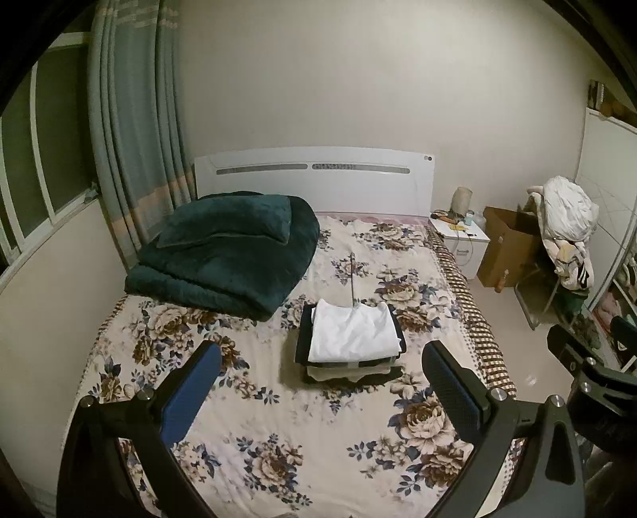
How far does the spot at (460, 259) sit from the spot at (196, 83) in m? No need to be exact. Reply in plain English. Close to 2.5 meters.
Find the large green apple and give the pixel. I don't see a large green apple.
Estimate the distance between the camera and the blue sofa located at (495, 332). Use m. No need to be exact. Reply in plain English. I don't see the blue sofa anywhere in the frame.
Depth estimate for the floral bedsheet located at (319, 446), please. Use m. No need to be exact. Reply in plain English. The floral bedsheet located at (319, 446) sits about 0.5 meters away.
